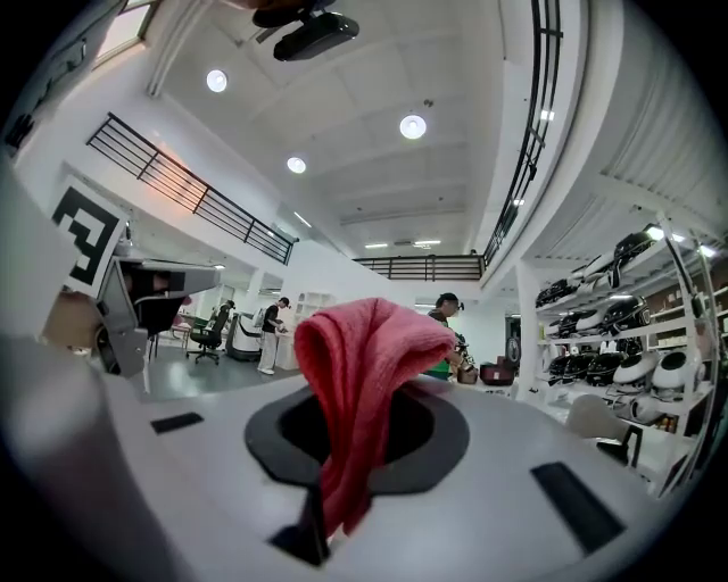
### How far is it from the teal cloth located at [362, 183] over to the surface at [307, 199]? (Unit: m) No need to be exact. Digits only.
Not in the image

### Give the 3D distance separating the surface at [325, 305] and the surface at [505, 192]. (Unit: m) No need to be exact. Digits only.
5.5

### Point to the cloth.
[357, 374]

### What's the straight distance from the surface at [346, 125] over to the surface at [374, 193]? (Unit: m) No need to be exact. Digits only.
2.4

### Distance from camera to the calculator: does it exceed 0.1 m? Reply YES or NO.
Can't see any calculator

